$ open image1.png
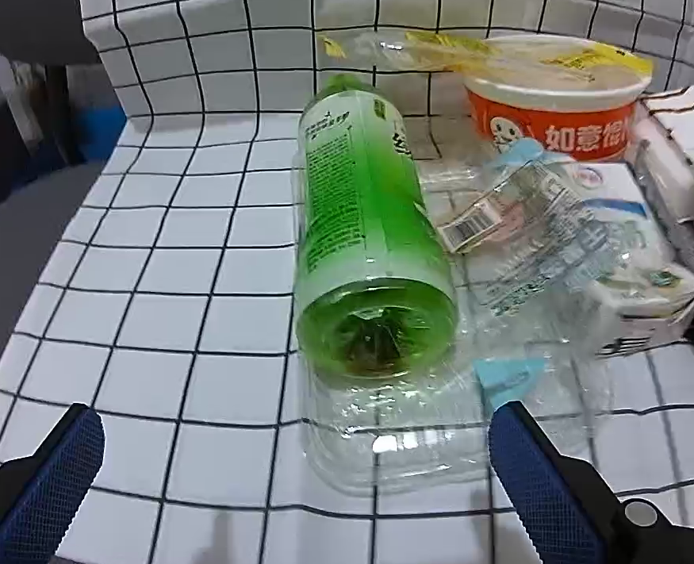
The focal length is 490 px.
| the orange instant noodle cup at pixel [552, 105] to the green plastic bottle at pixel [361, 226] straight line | 6.2 inches |
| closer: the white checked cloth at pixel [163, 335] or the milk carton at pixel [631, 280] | The milk carton |
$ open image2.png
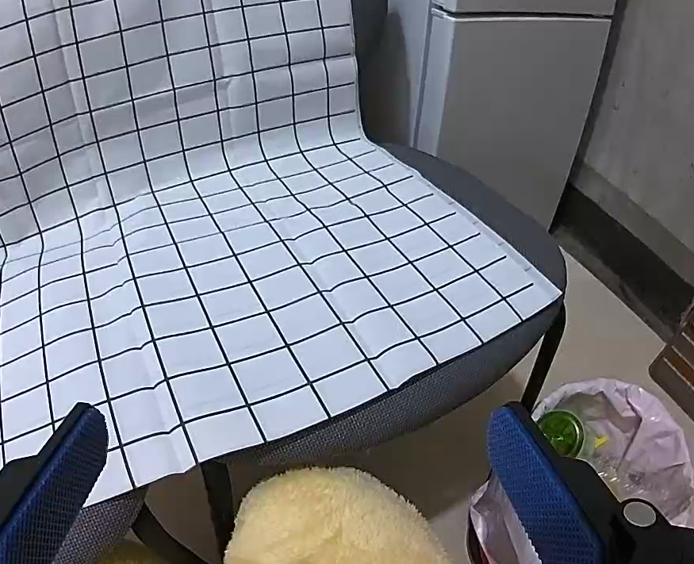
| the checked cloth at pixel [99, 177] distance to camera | 19.2 inches |
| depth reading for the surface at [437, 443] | 31.9 inches |
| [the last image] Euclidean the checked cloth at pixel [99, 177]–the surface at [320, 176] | 10.0 inches |
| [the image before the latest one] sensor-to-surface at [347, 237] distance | 7.4 inches |
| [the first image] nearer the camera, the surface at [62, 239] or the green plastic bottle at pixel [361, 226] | The green plastic bottle at pixel [361, 226] |
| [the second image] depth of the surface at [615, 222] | 43.2 inches |
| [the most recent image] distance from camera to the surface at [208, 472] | 12.9 inches |
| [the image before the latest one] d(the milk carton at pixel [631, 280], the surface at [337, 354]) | 5.6 inches |
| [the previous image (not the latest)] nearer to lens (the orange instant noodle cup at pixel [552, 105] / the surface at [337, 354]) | The surface at [337, 354] |
